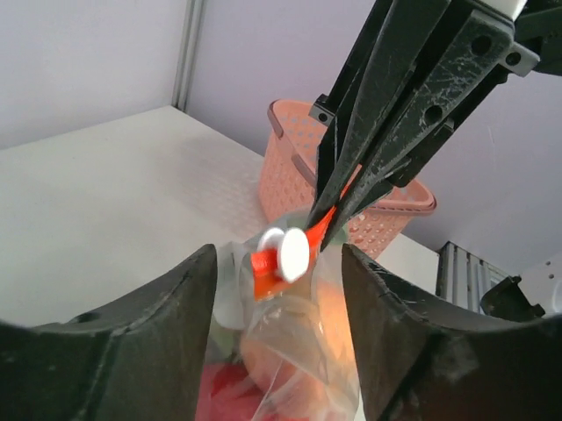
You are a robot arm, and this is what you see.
**Question:** How far is the surface at (x=128, y=46) from me, looking through this camera?
**Answer:** 65.3 cm.

**Question:** Identify the one closer to the camera: the surface at (x=278, y=87) or the surface at (x=411, y=21).
**Answer:** The surface at (x=411, y=21).

**Question:** What's farther from the viewpoint: the surface at (x=127, y=323) or the surface at (x=233, y=98)?
**Answer:** The surface at (x=233, y=98).

**Question:** Given the surface at (x=149, y=60) and the surface at (x=419, y=351), return the one farther from the camera.
**Answer:** The surface at (x=149, y=60).

